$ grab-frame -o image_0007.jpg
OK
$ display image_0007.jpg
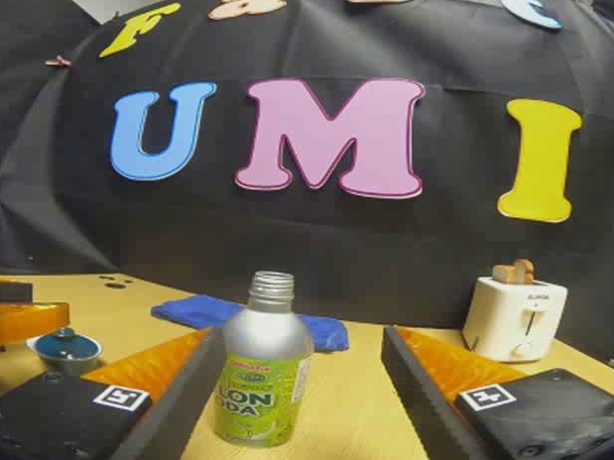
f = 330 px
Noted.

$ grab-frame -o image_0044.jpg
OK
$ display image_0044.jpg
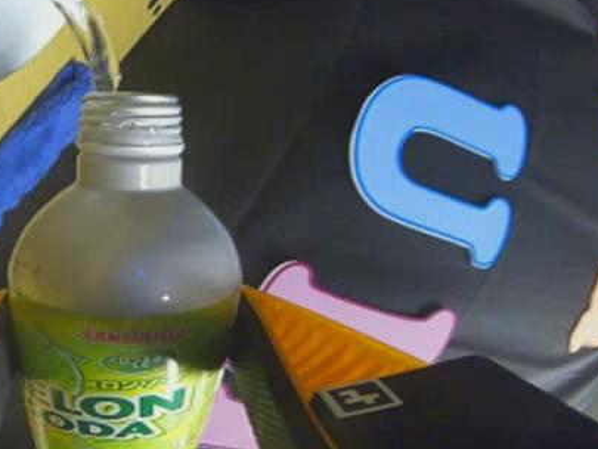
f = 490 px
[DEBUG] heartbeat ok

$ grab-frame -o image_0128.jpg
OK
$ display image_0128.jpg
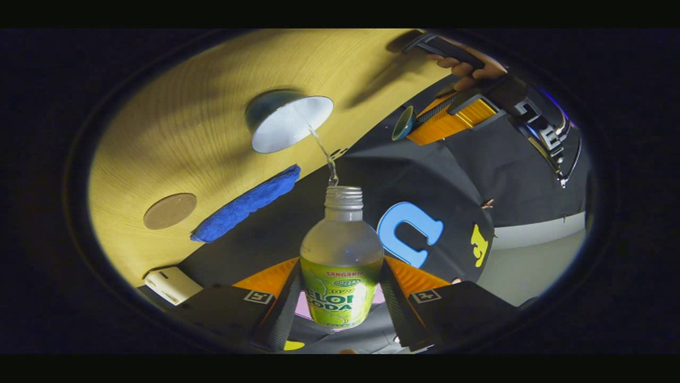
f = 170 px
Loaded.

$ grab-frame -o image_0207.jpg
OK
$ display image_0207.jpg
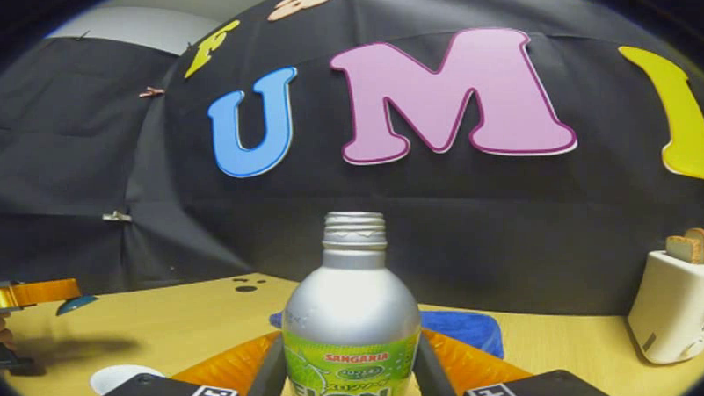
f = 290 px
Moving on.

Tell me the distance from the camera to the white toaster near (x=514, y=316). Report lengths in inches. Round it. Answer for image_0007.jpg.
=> 14 inches
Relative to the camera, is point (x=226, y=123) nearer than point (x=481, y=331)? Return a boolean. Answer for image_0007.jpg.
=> false
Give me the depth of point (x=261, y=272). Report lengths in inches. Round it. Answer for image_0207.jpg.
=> 26 inches
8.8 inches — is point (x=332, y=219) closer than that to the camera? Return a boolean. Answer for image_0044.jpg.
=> false
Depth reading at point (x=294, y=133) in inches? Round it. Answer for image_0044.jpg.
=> 22 inches
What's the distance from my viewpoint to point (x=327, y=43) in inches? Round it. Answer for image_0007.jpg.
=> 21 inches
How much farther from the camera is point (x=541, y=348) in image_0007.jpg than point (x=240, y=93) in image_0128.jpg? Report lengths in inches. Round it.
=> 10 inches
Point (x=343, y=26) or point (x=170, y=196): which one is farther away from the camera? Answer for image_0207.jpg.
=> point (x=170, y=196)
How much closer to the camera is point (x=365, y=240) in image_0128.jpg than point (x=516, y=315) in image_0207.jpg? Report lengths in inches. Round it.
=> 9 inches
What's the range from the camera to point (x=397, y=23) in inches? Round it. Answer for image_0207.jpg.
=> 16 inches
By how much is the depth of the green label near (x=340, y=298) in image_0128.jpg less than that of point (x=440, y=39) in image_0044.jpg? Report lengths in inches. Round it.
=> 20 inches
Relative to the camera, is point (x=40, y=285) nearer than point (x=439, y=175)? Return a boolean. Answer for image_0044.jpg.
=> true
